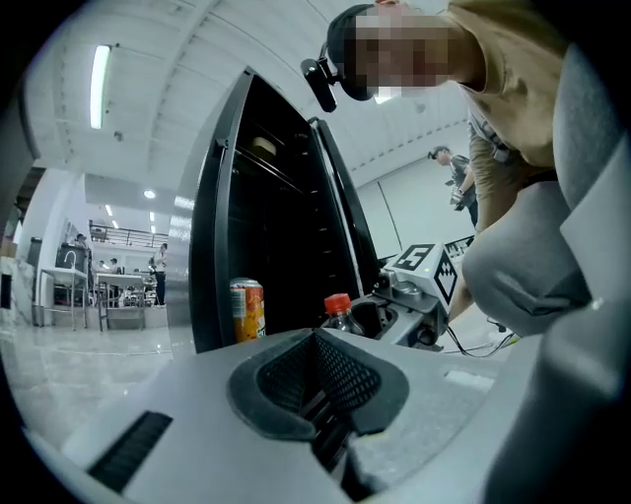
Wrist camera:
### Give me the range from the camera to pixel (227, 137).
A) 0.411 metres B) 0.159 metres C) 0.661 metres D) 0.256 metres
B) 0.159 metres

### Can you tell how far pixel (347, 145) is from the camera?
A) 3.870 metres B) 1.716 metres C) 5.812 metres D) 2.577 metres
D) 2.577 metres

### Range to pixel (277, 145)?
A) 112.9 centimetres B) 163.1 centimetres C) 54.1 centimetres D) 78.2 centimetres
C) 54.1 centimetres

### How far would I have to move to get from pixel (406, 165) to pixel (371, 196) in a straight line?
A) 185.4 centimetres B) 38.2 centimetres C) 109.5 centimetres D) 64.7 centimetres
C) 109.5 centimetres

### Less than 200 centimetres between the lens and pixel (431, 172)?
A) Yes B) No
B) No

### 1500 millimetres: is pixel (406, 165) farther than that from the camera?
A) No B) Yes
B) Yes

